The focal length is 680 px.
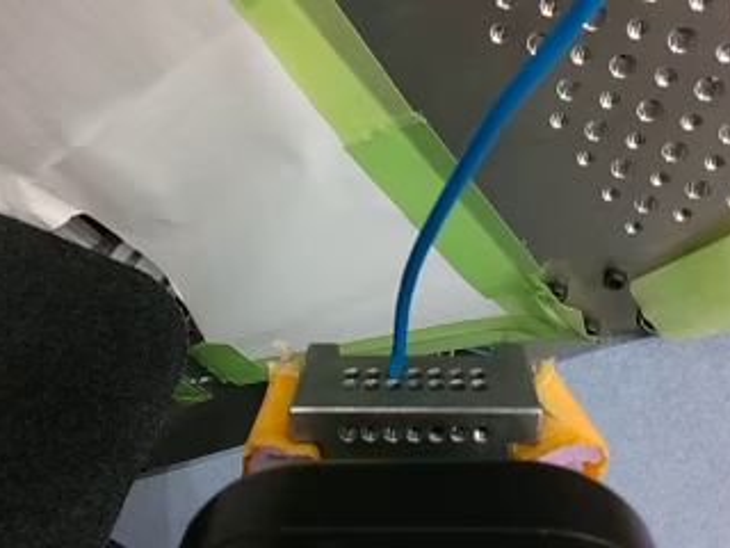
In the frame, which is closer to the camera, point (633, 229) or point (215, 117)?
point (633, 229)

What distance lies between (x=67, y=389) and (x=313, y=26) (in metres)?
0.323

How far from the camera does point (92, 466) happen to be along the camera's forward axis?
1.502 feet

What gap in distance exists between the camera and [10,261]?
1.624ft

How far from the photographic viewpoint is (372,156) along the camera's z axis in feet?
0.989

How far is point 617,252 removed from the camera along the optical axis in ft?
0.968

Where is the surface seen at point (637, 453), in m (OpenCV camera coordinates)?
(0.152, 0.100, 0.375)

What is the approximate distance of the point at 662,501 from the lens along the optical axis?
391mm

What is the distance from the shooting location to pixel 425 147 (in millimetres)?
287

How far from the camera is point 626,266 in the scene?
0.982 ft

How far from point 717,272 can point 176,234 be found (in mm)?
317

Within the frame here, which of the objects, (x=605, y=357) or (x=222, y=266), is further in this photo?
(x=222, y=266)

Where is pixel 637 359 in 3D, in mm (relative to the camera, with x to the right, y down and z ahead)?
(137, 43, 337)

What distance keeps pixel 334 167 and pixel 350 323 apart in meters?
0.139

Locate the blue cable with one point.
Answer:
[452,195]

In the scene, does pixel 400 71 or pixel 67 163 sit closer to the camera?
pixel 400 71

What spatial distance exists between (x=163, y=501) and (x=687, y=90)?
51.3 centimetres

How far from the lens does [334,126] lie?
29.6cm
